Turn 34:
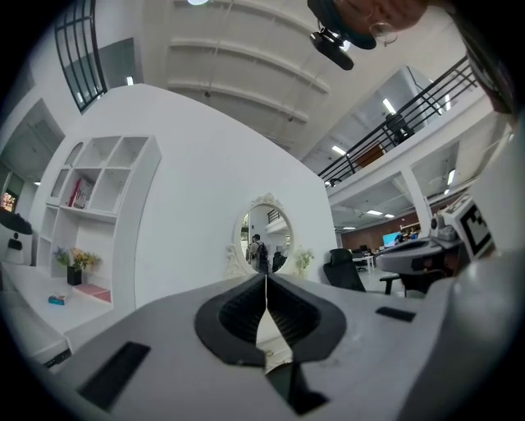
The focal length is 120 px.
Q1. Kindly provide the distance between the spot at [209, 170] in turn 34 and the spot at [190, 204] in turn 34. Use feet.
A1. Approximately 1.2 feet

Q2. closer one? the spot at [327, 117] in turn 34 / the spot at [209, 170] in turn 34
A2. The spot at [209, 170] in turn 34

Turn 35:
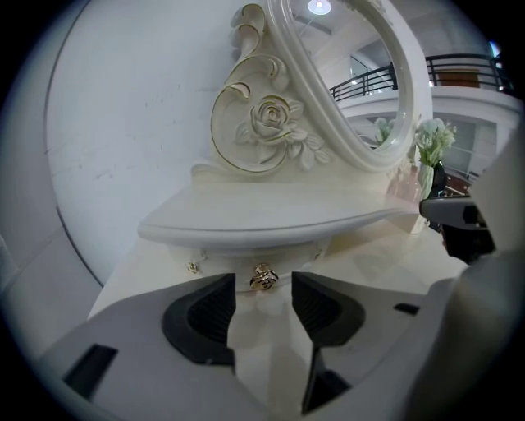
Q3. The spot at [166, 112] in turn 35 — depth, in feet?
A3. Approximately 0.5 feet

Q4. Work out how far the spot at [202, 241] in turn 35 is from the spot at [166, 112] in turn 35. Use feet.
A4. Approximately 0.8 feet

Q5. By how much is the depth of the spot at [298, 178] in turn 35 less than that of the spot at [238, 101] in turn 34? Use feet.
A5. 11.6 feet

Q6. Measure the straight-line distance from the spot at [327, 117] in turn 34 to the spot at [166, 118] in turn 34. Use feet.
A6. Approximately 17.2 feet

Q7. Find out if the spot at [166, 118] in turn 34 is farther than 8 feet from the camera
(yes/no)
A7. No

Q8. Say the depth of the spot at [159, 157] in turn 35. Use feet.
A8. Approximately 0.6 feet

